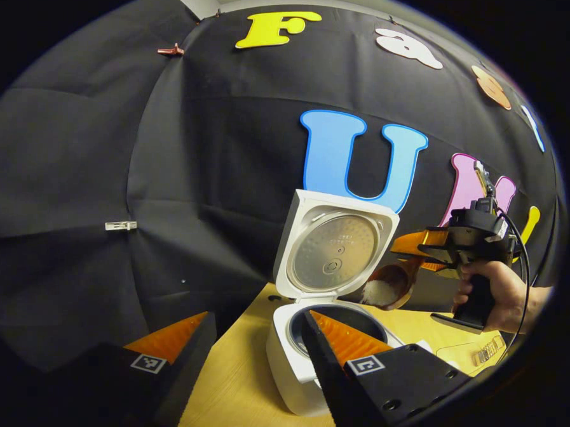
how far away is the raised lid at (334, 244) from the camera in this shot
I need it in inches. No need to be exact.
14 inches.
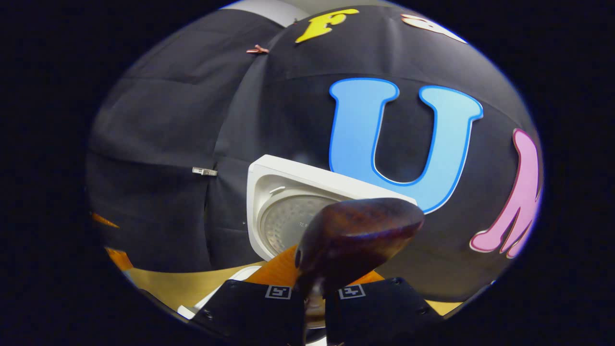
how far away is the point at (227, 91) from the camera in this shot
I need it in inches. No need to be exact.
17 inches.
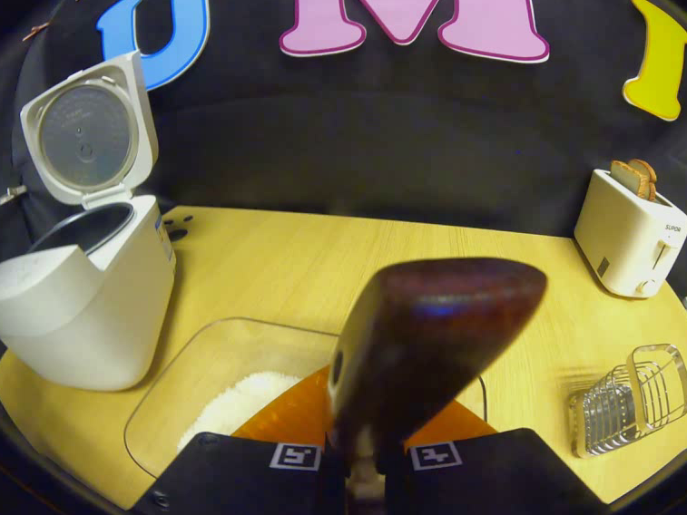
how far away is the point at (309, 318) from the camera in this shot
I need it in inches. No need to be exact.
14 inches.
